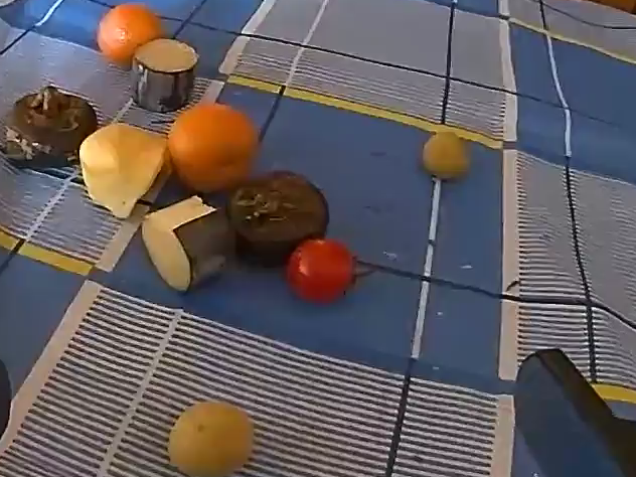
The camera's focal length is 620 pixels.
Measuring distance in pixels from the image's bottom edge, which of the small yellow fruit seen at (209,444) or the cherry tomato seen at (321,267) is farther? -> the cherry tomato
If objects in the photo were listed from top to bottom, which of the cherry tomato seen at (321,267) or the small yellow fruit seen at (209,444) would come later? -> the small yellow fruit
Which direction, left or right, in the image should the small yellow fruit seen at (209,444) be carried to place it onto the cherry tomato seen at (321,267)? -> right
